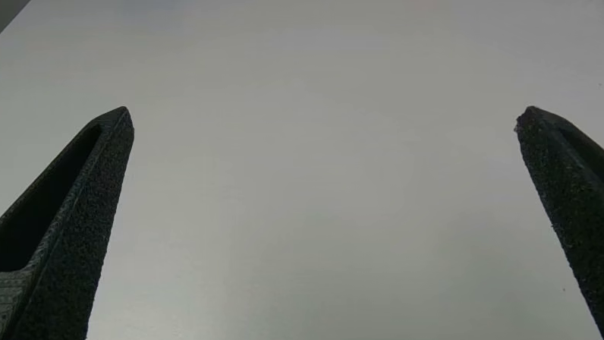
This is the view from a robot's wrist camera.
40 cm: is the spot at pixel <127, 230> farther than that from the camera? nope
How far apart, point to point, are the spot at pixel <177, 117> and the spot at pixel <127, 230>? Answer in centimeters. Roughly 10.0 cm in a straight line.
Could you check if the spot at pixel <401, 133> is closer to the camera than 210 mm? nope
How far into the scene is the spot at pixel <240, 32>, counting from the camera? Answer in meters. It's about 0.426 m away.
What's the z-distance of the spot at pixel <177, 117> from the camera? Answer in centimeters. I'd say 34.5 cm.
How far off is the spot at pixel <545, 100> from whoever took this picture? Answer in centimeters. Close to 34.2 cm.
